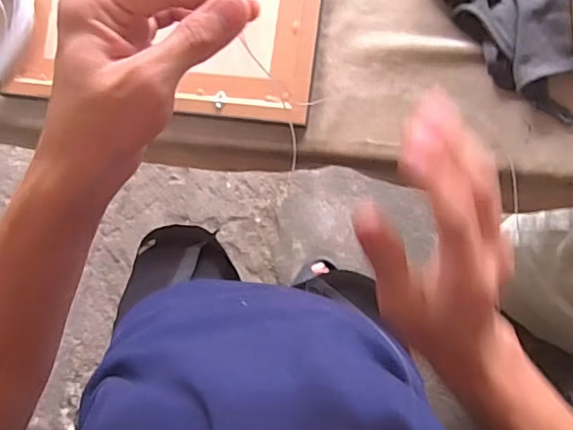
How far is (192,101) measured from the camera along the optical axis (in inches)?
23.56

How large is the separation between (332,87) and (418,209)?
2.625ft

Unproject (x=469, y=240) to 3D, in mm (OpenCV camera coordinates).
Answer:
(89, 11, 272)

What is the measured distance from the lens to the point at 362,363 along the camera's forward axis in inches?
18.06

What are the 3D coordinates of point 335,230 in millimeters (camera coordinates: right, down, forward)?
(120, 34, 1377)

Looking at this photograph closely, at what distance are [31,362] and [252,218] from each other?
1.103 metres

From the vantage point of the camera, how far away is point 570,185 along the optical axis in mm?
610

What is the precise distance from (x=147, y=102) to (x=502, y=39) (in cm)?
48.2

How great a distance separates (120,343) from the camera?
0.505m

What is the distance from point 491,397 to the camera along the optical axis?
0.325 meters

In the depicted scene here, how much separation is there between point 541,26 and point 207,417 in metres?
0.517

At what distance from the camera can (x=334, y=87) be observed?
61.3 cm

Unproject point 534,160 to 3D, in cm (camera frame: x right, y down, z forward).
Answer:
(27.0, -6.3, 60.5)

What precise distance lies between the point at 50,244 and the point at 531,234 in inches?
39.14

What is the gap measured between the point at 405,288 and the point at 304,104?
0.350 meters

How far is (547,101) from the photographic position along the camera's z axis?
1.954 feet

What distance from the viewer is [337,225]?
1.378 meters

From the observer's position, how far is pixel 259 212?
139.9 centimetres
